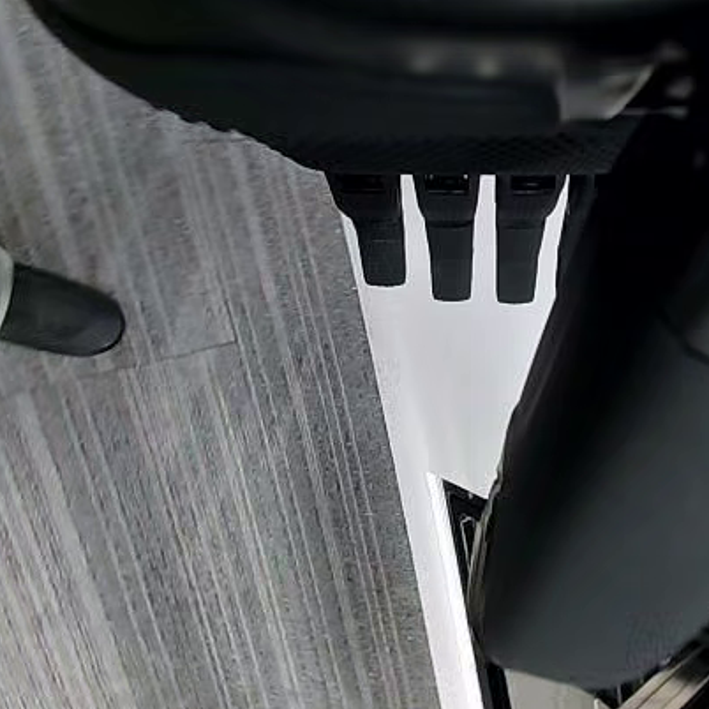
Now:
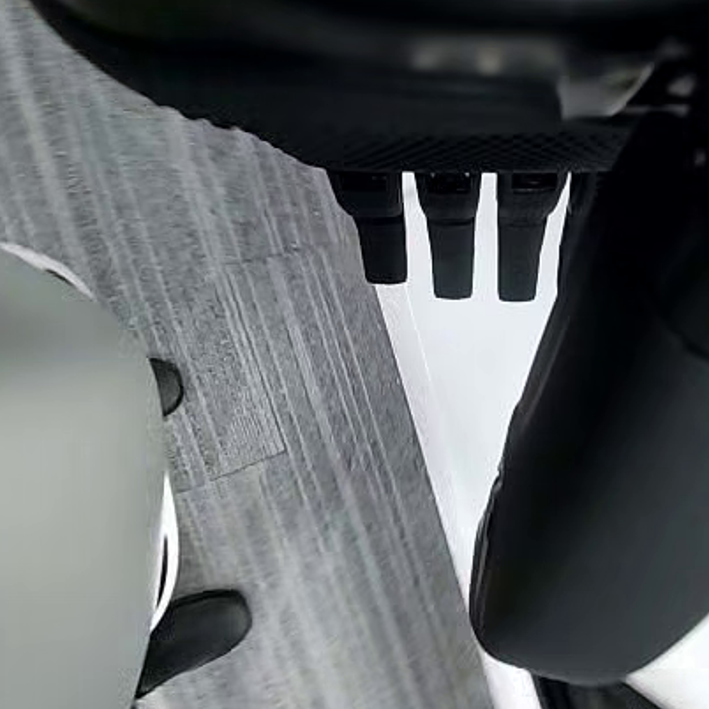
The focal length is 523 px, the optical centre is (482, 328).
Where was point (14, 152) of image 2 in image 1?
out of view
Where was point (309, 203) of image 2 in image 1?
hidden
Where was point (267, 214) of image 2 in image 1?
hidden
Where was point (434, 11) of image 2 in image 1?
on the gripper
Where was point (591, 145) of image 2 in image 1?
on the gripper
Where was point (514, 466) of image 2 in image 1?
on the gripper
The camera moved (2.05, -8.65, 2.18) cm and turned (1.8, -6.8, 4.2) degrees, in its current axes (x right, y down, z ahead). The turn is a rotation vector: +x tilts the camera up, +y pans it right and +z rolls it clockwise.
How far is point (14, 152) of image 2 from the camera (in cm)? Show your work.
Match in image 1: out of view, so can't triangulate
Depth ≈ 47.6 cm
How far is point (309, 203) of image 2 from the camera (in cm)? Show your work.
Match in image 1: hidden, so can't triangulate
Depth ≈ 59.9 cm
